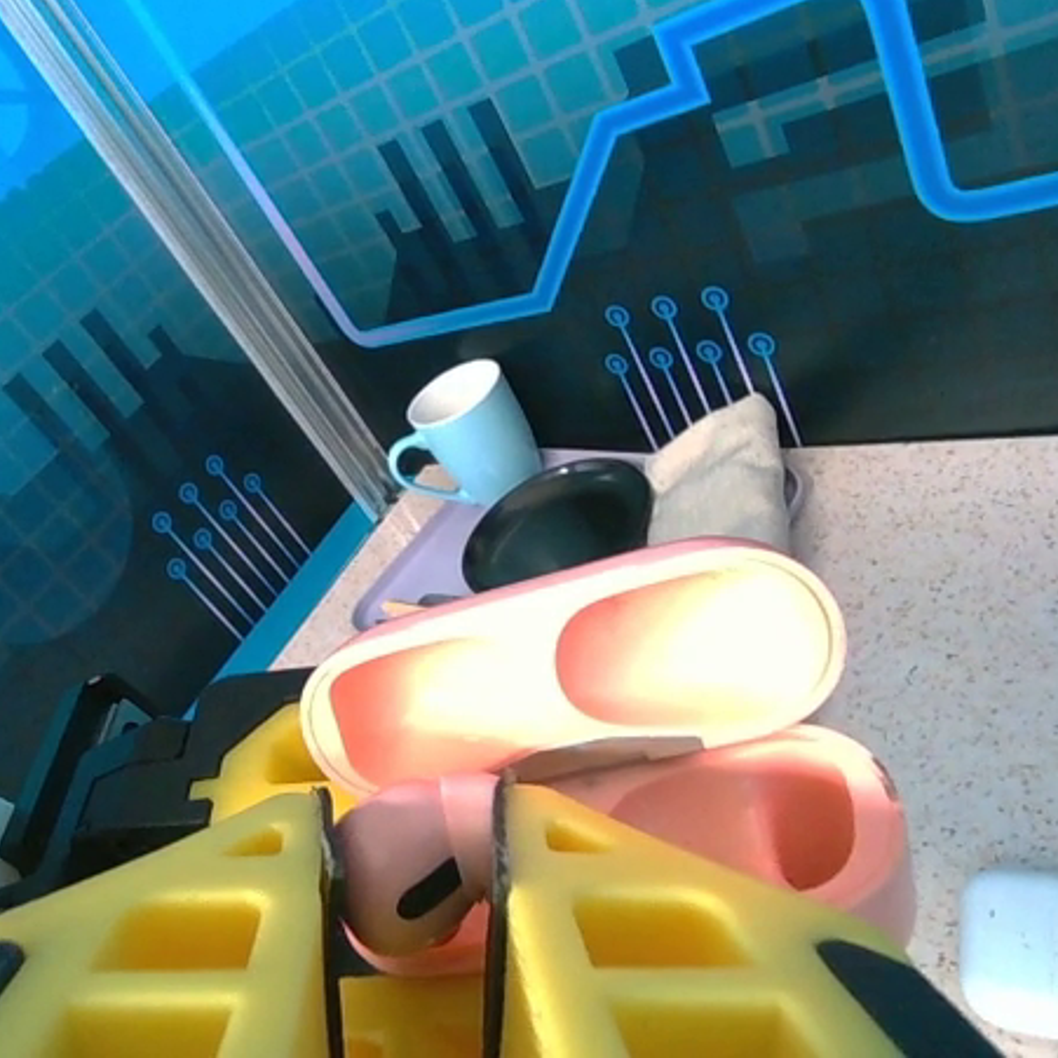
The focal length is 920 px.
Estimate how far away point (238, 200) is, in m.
0.779
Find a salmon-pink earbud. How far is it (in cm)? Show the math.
Pixel: (421, 841)
Edges: (412, 781), (432, 944)
Size in pixels = sqrt((432 - 412)^2 + (944 - 781)^2) = 164 px
Physical size: about 1.4 cm
Distance = focal length * physical size / size in pixels = 920 * 1.4 / 164 = 7.9 cm
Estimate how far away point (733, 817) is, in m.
0.099
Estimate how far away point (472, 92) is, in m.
0.584
